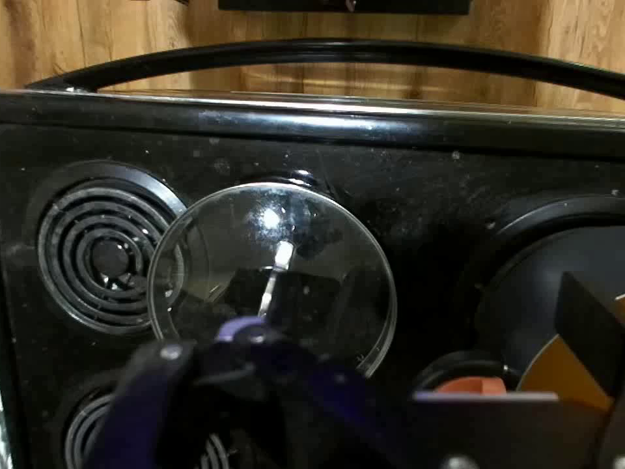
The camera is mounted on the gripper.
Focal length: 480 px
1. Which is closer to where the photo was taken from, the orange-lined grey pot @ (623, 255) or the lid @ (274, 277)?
The orange-lined grey pot.
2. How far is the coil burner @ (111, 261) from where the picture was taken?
47.2 centimeters.
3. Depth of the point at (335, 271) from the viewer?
44.6 centimeters.
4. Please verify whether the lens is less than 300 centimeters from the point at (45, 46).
Yes.
